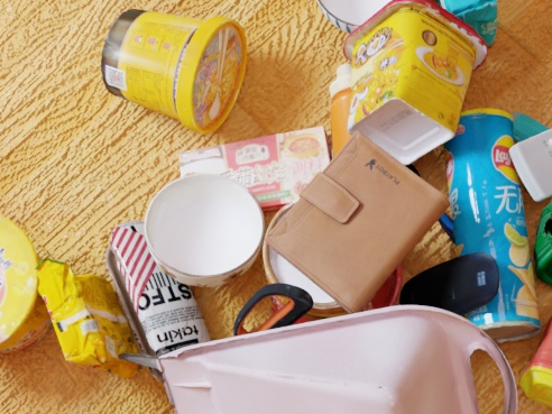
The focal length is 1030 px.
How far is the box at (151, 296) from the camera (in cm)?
101.2
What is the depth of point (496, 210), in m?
0.927
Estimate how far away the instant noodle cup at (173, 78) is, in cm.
104.8
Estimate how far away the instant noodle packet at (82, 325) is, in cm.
97.0
